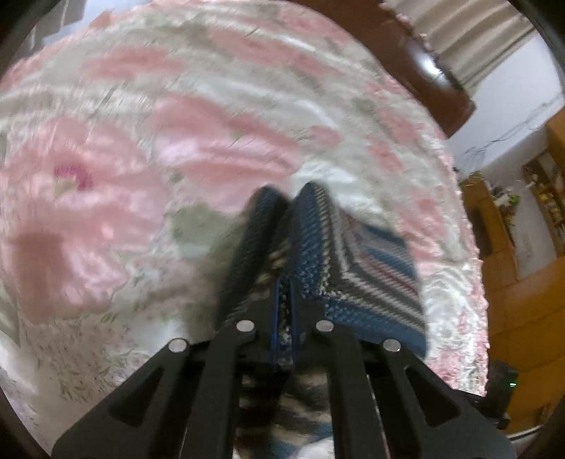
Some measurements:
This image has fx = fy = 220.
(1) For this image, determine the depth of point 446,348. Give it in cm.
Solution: 35.2
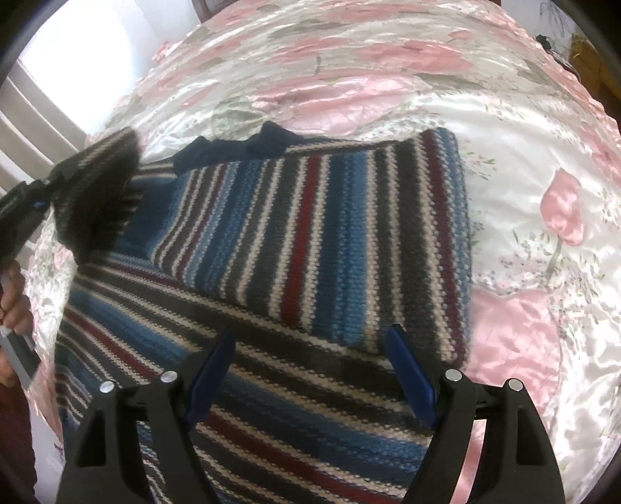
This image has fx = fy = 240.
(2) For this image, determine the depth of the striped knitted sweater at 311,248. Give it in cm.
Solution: 17.9
